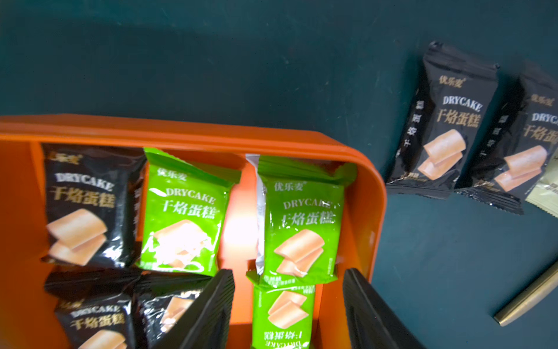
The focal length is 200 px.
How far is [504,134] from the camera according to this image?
0.130 m

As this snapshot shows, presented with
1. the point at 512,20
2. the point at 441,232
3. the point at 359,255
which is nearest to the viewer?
the point at 359,255

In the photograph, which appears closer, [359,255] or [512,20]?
[359,255]

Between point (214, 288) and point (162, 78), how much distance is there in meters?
0.109

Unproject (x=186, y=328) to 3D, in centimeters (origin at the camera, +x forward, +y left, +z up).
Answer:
(6.2, 2.9, -4.4)

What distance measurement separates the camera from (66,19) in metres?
0.104

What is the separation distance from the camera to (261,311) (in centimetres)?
14.7

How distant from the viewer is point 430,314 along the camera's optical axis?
0.624 ft

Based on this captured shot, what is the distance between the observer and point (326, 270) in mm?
126

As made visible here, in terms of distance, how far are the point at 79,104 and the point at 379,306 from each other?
0.581 feet

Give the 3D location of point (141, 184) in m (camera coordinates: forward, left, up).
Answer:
(0.120, 0.083, -0.005)

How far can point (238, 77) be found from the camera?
0.390 feet

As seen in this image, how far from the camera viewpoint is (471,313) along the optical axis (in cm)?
19.6

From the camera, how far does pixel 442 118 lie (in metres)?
0.120

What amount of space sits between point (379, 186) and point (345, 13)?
99 mm

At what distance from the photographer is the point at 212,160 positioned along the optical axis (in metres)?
0.126

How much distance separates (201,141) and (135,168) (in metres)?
0.069

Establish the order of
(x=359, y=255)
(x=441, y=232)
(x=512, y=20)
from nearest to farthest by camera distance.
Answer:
(x=359, y=255) → (x=512, y=20) → (x=441, y=232)

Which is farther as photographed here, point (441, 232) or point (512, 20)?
point (441, 232)

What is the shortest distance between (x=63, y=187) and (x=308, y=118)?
0.476 feet

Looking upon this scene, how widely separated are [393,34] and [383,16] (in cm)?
1.2

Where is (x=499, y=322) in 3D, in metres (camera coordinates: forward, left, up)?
(0.197, -0.221, -0.139)

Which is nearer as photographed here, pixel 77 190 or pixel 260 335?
pixel 77 190
